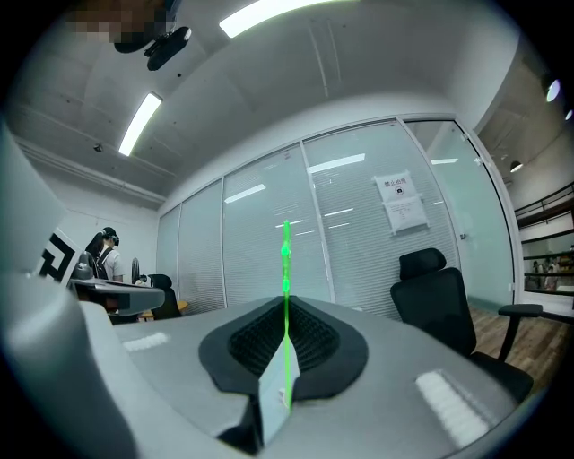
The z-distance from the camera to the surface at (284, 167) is 1.39 meters.
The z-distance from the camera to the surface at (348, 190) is 1.09 meters.
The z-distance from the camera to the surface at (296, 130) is 1.44 meters.
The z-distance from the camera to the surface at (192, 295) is 1.62 meters.
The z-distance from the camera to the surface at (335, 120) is 1.27 meters.
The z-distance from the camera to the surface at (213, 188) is 1.83 meters.
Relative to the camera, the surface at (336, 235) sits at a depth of 1.06 meters.
